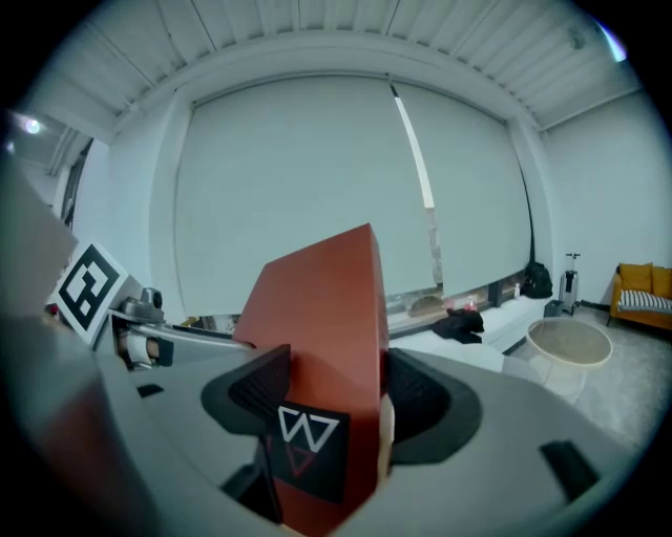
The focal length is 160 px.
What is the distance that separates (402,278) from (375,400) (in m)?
0.939

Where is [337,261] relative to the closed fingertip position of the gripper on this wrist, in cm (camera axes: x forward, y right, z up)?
(1.9, 0.7, 5.9)

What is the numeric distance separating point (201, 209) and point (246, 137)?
22.02 inches

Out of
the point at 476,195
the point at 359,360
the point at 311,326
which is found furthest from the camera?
the point at 476,195

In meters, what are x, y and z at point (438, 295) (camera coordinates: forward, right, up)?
(0.951, 0.677, -0.177)

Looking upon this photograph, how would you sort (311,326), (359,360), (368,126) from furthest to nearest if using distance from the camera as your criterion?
1. (368,126)
2. (311,326)
3. (359,360)

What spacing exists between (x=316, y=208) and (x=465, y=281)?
113.1 centimetres

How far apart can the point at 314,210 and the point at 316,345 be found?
85.9 cm

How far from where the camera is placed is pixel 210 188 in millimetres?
796

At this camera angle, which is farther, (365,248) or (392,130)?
(392,130)

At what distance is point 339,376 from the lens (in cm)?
8.0

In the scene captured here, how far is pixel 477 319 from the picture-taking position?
33.13 inches

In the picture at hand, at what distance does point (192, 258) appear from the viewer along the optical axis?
0.819 meters

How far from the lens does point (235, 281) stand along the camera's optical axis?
2.797 feet

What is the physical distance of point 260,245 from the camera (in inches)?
33.46

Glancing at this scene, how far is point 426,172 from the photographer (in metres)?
0.883

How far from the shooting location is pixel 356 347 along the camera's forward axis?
0.087 metres

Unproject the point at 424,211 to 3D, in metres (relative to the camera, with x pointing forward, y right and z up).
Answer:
(0.906, 0.559, 0.370)

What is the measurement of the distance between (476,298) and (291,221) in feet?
5.488

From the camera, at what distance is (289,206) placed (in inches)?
33.28

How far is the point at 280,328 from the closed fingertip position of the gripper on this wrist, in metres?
0.039

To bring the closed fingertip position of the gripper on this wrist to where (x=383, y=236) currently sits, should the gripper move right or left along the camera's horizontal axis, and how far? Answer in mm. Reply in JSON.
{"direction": "right", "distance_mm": 278}

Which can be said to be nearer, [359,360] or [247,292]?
[359,360]

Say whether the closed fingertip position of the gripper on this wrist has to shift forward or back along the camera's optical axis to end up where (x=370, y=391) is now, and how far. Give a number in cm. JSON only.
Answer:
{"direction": "back", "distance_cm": 3.8}

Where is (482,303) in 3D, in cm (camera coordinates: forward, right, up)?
(116.3, 136.4, -32.8)

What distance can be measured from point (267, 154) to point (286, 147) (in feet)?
0.413

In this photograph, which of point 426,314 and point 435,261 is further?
point 426,314
